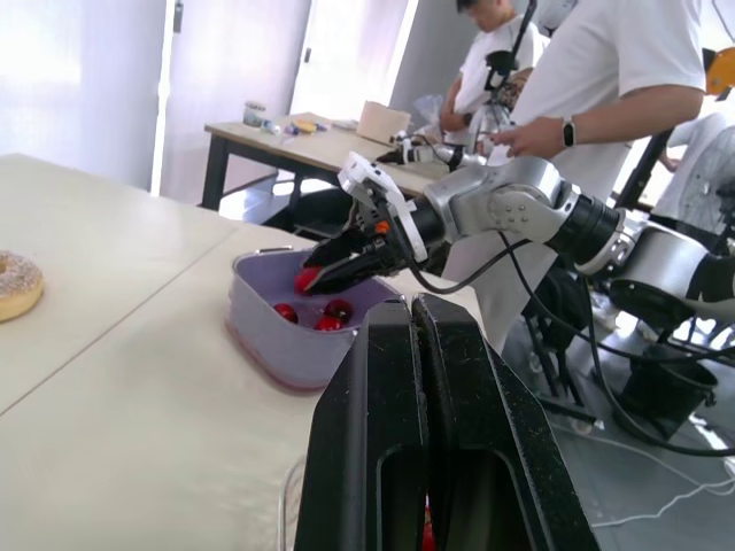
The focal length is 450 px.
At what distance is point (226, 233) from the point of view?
0.67m

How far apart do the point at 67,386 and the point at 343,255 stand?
0.24 m

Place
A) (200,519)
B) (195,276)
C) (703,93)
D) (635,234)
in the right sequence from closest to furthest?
(200,519)
(635,234)
(195,276)
(703,93)

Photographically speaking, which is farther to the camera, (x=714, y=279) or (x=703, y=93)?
(x=703, y=93)

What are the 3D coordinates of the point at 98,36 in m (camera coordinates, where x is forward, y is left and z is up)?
(0.982, 0.597, 0.526)

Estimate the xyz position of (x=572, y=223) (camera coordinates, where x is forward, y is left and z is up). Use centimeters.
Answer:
(36.5, -16.5, 4.2)

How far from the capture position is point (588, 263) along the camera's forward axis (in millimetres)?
375

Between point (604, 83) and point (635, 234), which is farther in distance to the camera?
point (604, 83)

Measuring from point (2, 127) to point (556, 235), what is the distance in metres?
1.00

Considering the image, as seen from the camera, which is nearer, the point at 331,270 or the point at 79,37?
the point at 331,270

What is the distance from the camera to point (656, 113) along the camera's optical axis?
0.80m

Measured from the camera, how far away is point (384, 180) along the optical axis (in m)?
0.37

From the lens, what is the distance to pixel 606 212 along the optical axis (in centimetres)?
36.5

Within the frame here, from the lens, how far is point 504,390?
6.4cm

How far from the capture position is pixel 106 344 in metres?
0.39

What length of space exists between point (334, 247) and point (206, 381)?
16.2cm

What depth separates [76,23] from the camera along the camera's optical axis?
0.93 m

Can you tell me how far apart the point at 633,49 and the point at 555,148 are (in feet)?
0.74

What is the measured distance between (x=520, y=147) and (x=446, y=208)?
54.2 centimetres

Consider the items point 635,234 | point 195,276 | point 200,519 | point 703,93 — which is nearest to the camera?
point 200,519

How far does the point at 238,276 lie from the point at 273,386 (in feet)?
0.34

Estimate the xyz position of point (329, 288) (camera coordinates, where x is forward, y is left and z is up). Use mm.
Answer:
(425, 38, -13)

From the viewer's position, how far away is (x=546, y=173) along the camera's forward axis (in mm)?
365
